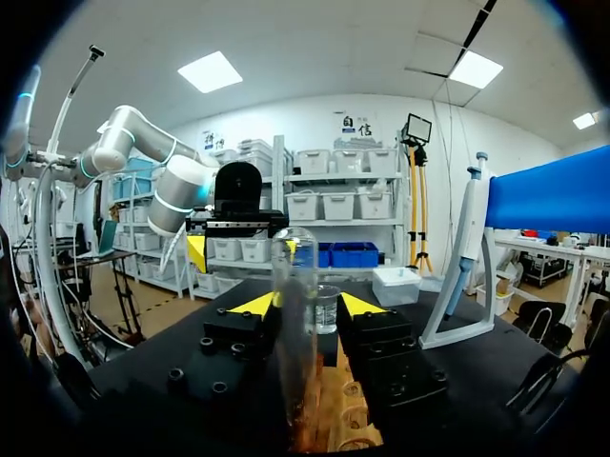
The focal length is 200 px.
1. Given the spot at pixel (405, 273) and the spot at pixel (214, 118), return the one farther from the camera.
the spot at pixel (214, 118)
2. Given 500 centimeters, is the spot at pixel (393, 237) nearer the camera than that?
yes
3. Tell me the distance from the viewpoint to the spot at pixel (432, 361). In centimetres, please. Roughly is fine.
20 centimeters
